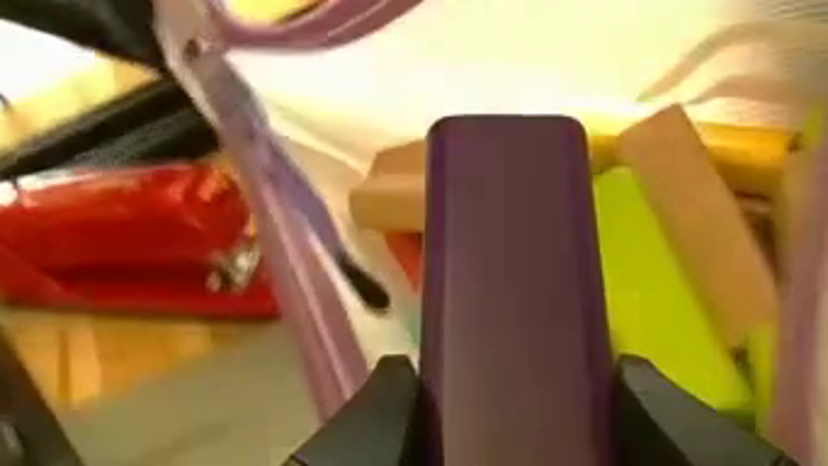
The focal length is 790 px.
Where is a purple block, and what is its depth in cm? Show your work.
Position in the image: (513, 350)
Edge pixels: (430, 403), (615, 392)
Size in the image = sqrt((615 - 430)**2 + (403 - 392)**2) = 185 px
Actual size ~ 2.2 cm
Distance = focal length * actual size / size in the image = 790 * 2.2 / 185 = 9.4 cm
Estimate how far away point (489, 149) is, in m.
0.118
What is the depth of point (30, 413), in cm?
31.6
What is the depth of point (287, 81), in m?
0.154
